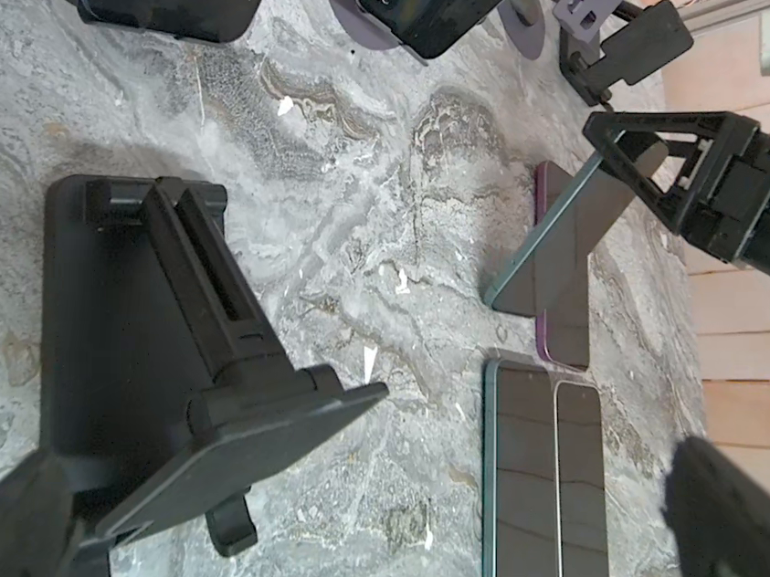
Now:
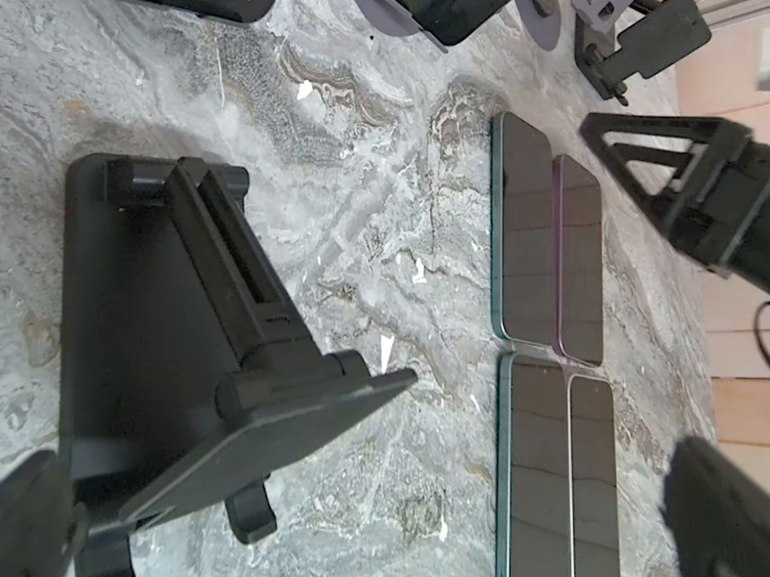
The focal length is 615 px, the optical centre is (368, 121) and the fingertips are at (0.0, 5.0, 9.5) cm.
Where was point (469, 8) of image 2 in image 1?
[456, 16]
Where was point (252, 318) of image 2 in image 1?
[226, 335]
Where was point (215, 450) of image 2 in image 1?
[185, 466]
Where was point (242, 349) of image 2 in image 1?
[215, 365]
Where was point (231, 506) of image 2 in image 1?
[211, 519]
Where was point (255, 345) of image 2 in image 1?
[228, 362]
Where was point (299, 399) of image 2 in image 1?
[267, 415]
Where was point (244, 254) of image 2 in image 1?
[219, 271]
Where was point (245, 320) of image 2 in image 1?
[219, 337]
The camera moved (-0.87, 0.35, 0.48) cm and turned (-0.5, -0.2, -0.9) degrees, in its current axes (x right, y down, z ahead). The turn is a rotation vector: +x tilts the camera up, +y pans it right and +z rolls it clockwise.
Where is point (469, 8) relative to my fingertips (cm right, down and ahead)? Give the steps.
Match in image 1: (456, 16)
Lens distortion: small
Corrected for the turn = (456, 16) rotated by (0.5, 0.2, 0.9) degrees = (460, 12)
Parallax in x = 460 - 469 = -9 px, too small to triangulate
Depth ≈ 31.9 cm
Right of the camera ≈ 5.2 cm
Down from the camera ≈ -5.5 cm
Offset = (right, down, depth) - fingertips = (5.2, -5.5, 31.9) - (0.0, 5.0, 9.5) = (5.2, -10.5, 22.4) cm
If I closed now, would that point be between the fingertips? no
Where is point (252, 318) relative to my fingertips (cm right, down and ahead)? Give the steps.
Match in image 1: (226, 335)
Lens distortion: small
Corrected for the turn = (226, 335) rotated by (0.5, 0.2, 0.9) degrees = (225, 327)
Parallax in x = 225 - 252 = -27 px
Pixels from centre = 225 - 368 = -143 px
Depth = (focal length * move right - pixels from centre * move ahead) / parallax = (615 * (-0.87) - (-143) * 0.48) / (-27) = (-535.05 - (-68.64)) / (-27) = -466.41 / (-27) = 17.3 cm
Right of the camera ≈ -3.3 cm
Down from the camera ≈ 5.2 cm
Offset = (right, down, depth) - fingertips = (-3.3, 5.2, 17.3) - (0.0, 5.0, 9.5) = (-3.3, 0.2, 7.8) cm
If I closed now, would that point be between the fingertips? no
